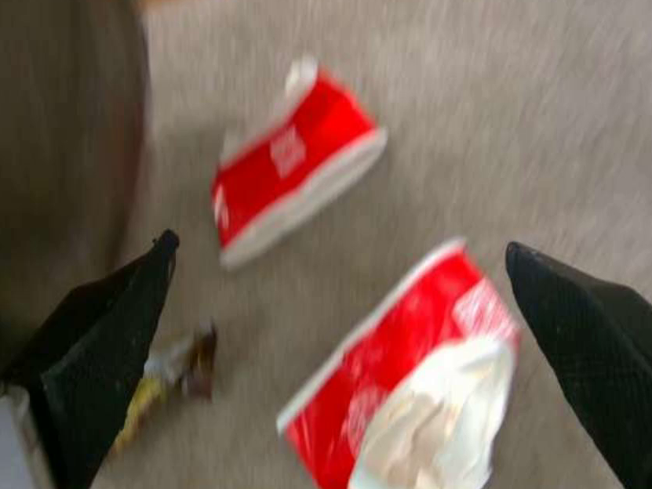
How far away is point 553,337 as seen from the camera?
10.2cm

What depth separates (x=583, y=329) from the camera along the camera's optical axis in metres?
0.09

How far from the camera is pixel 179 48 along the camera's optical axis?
1.335ft

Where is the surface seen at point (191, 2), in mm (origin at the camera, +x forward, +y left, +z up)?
(420, 149, 200)

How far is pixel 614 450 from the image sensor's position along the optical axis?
83 mm

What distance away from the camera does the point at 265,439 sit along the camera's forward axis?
0.885 feet

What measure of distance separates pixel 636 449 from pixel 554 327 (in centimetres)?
2.8

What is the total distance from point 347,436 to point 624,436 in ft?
0.59

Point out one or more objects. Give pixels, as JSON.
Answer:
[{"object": "red-and-white wrapper", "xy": [406, 378]}]

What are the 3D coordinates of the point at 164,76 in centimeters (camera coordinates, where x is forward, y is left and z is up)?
(39.7, 16.9, 13.2)

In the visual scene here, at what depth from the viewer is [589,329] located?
8.9 centimetres

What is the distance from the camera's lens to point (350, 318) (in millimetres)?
291

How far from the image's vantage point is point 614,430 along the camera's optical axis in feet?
0.27
